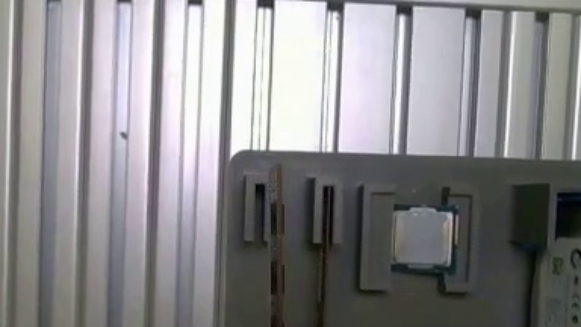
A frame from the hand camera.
What's the z-distance of the square silver processor at x=421, y=227 from the camera in cm?
Answer:
32.4 cm.
How broad is the square silver processor at x=421, y=227 in cm?
Answer:
3.2 cm.
